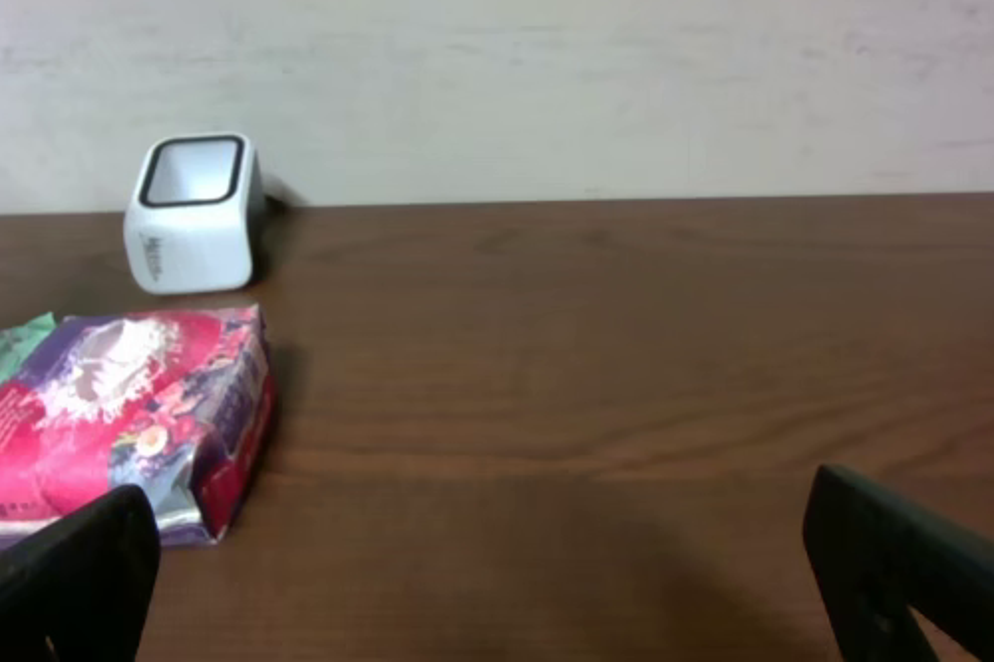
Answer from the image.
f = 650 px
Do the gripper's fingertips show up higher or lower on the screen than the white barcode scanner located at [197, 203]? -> In the shot, the gripper's fingertips appear lower than the white barcode scanner located at [197, 203].
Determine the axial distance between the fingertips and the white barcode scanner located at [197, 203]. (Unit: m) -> 0.381 meters from the fingertips.
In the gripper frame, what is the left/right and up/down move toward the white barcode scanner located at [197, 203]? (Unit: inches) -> Shift 7.8 inches to the left and 2.3 inches down.
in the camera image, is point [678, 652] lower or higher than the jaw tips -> Point [678, 652] is lower in the camera image.
